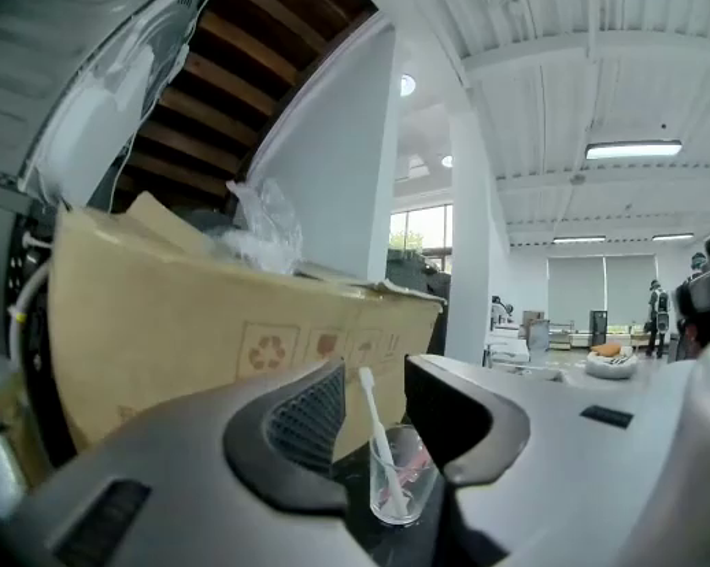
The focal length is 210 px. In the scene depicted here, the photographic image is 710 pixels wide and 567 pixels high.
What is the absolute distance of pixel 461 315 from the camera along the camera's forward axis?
1.19 m

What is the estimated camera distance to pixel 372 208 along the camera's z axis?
645mm

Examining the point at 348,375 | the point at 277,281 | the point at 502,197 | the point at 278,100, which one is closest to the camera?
the point at 277,281

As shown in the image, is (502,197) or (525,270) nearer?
(502,197)

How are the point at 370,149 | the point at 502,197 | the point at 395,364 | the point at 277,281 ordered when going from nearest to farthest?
the point at 277,281 → the point at 395,364 → the point at 370,149 → the point at 502,197

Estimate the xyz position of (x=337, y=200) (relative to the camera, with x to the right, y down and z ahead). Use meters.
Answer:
(-0.070, -0.324, 0.768)

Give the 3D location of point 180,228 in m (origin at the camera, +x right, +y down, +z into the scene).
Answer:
(-0.505, -0.145, 0.487)

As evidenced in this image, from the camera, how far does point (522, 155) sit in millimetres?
1770

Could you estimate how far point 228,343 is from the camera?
15.6 centimetres

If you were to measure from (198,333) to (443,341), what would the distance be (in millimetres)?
1366

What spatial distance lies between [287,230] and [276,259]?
6.0 cm

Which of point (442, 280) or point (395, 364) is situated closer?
point (395, 364)

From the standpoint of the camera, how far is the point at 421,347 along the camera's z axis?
0.39m

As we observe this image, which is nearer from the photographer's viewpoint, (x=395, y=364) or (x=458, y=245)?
(x=395, y=364)

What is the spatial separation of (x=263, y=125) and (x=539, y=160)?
3.07 metres

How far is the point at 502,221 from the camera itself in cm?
330.1

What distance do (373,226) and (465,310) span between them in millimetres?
890

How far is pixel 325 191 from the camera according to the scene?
83.6cm

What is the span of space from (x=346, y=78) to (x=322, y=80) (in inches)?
17.68

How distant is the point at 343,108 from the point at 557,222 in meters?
4.65

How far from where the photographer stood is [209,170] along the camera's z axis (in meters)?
1.45

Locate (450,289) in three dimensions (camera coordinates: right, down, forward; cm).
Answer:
(61.3, 4.8, 126.1)

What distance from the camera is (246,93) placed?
98.9cm
